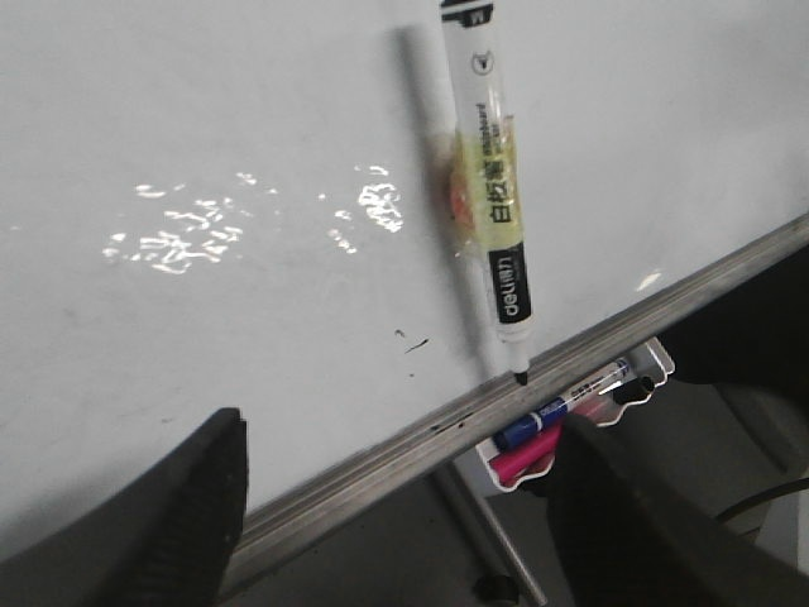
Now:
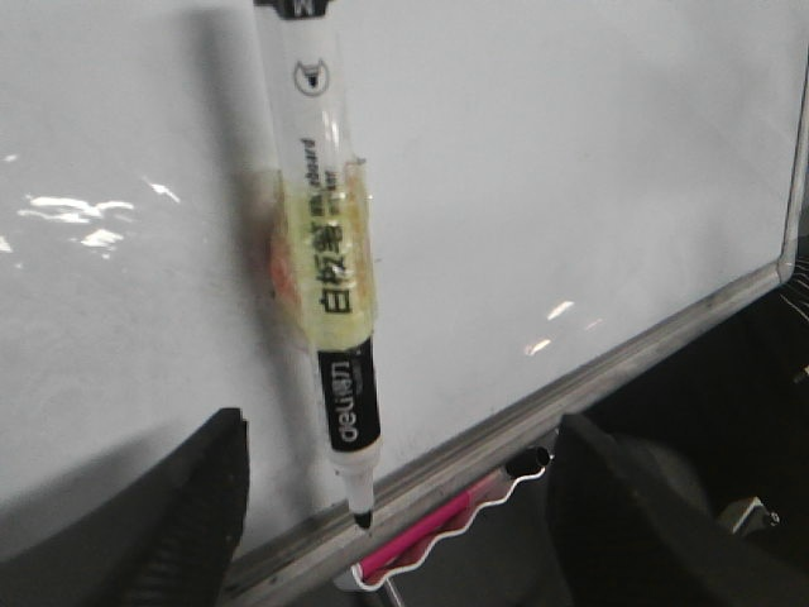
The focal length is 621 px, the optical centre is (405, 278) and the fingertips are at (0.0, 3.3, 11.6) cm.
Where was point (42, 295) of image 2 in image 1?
[325, 222]
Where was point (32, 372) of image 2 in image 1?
[322, 271]
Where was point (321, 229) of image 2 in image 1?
[490, 164]
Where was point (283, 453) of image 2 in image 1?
[461, 336]
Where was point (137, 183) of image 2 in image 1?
[369, 149]
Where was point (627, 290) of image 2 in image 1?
[715, 216]
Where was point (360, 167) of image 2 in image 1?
[511, 121]
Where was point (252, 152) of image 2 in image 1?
[432, 121]
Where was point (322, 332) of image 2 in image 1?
[491, 237]
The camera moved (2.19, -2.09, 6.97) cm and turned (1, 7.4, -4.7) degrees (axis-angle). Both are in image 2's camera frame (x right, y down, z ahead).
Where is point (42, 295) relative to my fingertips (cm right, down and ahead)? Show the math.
Same point in image 1: (325, 222)
Lens distortion: small
With the camera's turn undone = (325, 222) rotated by (-1, -7.4, 4.7) degrees = (246, 222)
Parallax in x = 246 - 42 = 204 px
Pixels from centre = 246 - 405 = -159 px
Depth = (focal length * move right - pixels from centre * move ahead) / parallax = (621 * 2.19 - (-159) * 6.97) / 204 = (1359.99 - (-1108.23)) / 204 = 2468.22 / 204 = 12.1 cm
Right of the camera = (x - centre x) * depth / focal length = (42 - 405) * 12.1 / 621 = -7.1 cm
Down from the camera = (y - centre y) * depth / focal length = (295 - 278) * 12.1 / 621 = 0.3 cm
Offset = (right, down, depth) - fingertips = (-7.1, 0.3, 12.1) - (0.0, 3.3, 11.6) = (-7.1, -3.0, 0.5) cm
Between the fingers? no
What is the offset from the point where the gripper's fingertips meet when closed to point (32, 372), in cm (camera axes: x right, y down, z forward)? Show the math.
Same point in image 1: (322, 271)
Lens distortion: small
With the camera's turn undone = (322, 271) rotated by (-1, -7.4, 4.7) degrees = (239, 271)
Parallax in x = 239 - 32 = 207 px
Pixels from centre = 239 - 405 = -166 px
Depth = (focal length * move right - pixels from centre * move ahead) / parallax = (621 * 2.19 - (-166) * 6.97) / 207 = (1359.99 - (-1157.02)) / 207 = 2517.01 / 207 = 12.2 cm
Right of the camera = (x - centre x) * depth / focal length = (32 - 405) * 12.2 / 621 = -7.3 cm
Down from the camera = (y - centre y) * depth / focal length = (372 - 278) * 12.2 / 621 = 1.8 cm
Offset = (right, down, depth) - fingertips = (-7.3, 1.8, 12.2) - (0.0, 3.3, 11.6) = (-7.3, -1.5, 0.6) cm
Between the fingers? no
